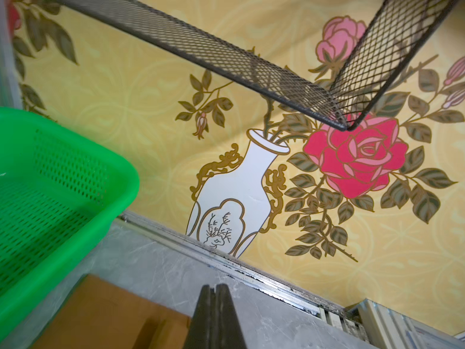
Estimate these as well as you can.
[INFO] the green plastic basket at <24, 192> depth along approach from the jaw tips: 21.1 cm
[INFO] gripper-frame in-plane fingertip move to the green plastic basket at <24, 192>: 29.5 cm left, then 7.0 cm down
